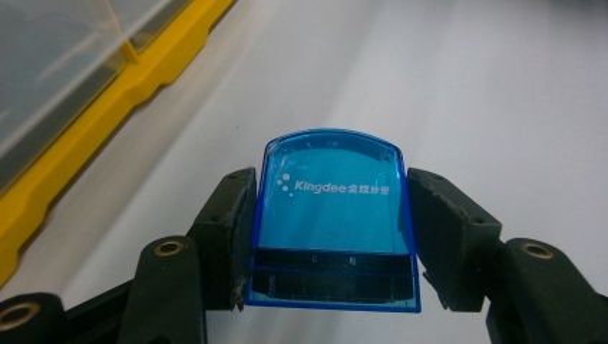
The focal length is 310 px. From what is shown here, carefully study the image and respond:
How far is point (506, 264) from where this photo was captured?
63mm

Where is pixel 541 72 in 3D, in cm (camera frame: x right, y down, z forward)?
(18.9, -8.0, 24.6)

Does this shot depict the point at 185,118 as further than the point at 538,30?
No

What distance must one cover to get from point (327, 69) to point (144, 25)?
13.1 cm

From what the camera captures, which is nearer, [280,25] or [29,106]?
[29,106]

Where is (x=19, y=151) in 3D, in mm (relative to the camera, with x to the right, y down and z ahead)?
(-144, -11, 157)

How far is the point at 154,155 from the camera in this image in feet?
0.656

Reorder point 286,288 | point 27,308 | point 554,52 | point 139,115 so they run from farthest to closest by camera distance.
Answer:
1. point 554,52
2. point 139,115
3. point 286,288
4. point 27,308

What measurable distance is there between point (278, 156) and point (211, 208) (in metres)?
0.026

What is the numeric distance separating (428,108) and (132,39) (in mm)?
205

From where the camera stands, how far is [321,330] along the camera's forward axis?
0.508ft

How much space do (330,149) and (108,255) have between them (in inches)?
5.78

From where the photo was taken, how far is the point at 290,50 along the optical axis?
25.2 centimetres

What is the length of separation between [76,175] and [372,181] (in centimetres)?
19.0

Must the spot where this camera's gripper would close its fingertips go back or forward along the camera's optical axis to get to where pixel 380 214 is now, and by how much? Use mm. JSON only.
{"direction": "back", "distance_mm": 31}

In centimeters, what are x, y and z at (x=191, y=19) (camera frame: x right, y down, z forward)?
(-8.3, -11.3, 22.9)

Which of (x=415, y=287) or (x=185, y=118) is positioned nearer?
(x=415, y=287)

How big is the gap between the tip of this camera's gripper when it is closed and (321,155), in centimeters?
2.5

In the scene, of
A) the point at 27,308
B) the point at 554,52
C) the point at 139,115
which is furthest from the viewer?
the point at 554,52

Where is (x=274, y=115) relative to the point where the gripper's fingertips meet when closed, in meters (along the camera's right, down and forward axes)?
(-0.030, -0.047, 0.105)

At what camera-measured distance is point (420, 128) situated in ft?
0.710

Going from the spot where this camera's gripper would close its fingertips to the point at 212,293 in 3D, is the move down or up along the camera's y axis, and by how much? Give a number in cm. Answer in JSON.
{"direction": "down", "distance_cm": 2.0}

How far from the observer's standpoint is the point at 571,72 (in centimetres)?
24.7

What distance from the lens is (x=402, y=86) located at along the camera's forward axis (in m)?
0.235

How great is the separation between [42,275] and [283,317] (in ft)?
0.423

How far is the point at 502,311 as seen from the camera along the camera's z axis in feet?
0.212

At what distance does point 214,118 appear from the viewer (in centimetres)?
21.6
